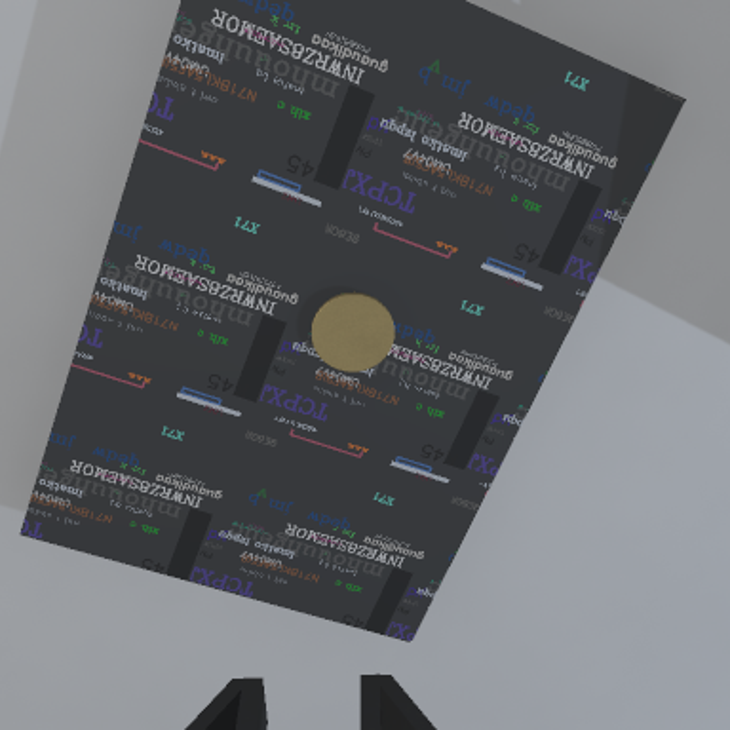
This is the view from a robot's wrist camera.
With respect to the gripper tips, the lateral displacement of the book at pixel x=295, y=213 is one centimetre to the left.
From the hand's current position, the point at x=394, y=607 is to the right.
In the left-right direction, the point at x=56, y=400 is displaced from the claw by eight centimetres to the left.
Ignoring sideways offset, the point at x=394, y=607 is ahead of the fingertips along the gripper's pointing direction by thirteen centimetres.
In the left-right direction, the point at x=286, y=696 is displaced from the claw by two centimetres to the left.
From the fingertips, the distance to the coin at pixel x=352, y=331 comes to thirteen centimetres.
